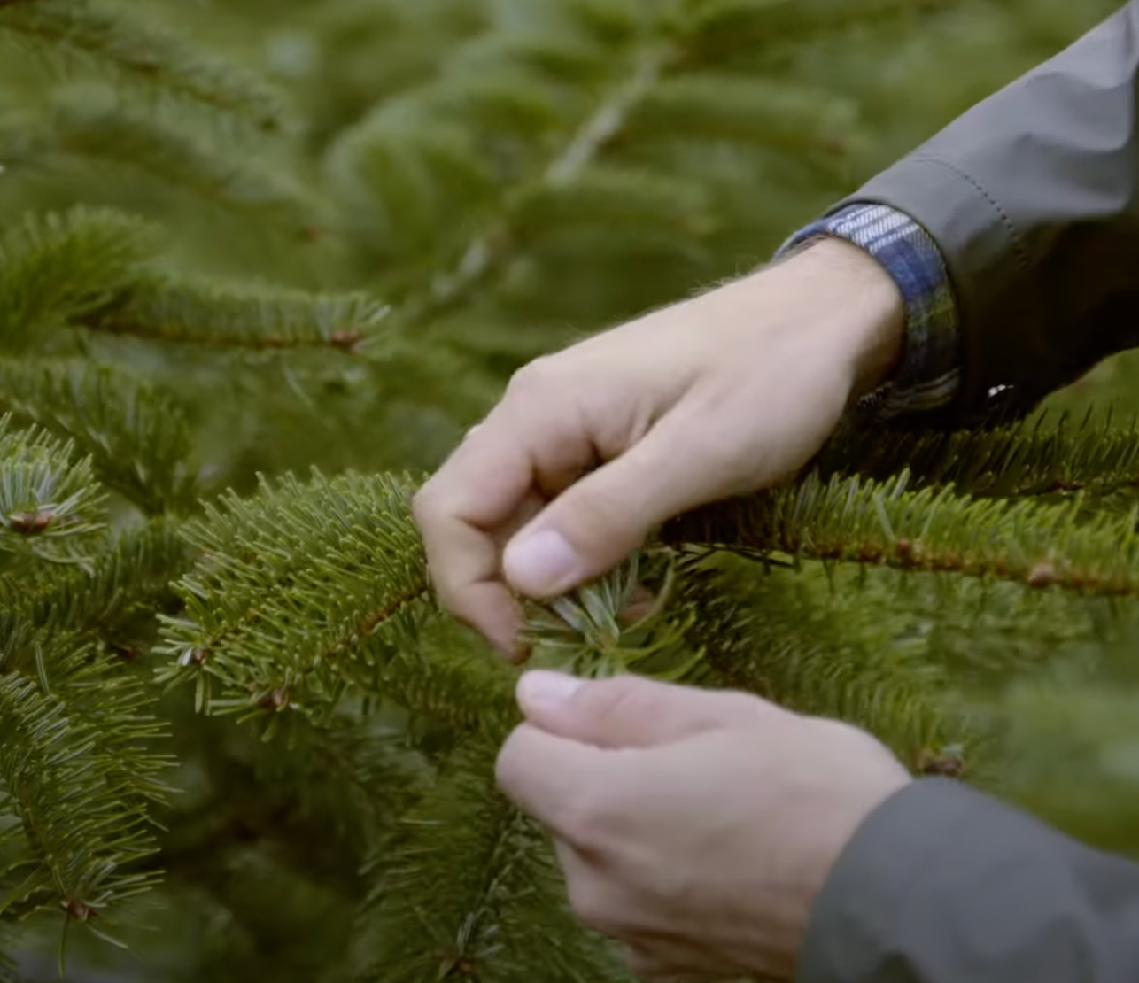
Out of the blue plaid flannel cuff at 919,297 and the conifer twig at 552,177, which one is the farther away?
The conifer twig
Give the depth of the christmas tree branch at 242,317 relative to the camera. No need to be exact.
About 76 centimeters
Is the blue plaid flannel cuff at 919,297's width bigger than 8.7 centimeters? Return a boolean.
False
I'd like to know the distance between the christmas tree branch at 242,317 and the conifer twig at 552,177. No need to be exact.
About 36 centimeters
